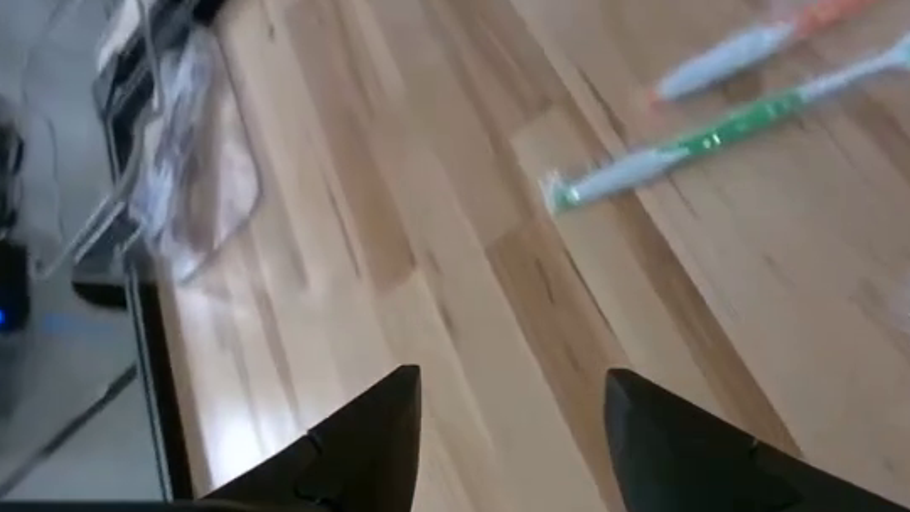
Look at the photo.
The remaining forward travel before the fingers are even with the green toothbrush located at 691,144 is 6.9 in.
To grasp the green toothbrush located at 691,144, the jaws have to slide right.
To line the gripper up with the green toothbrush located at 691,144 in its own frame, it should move 3.8 in right and 1.6 in up.
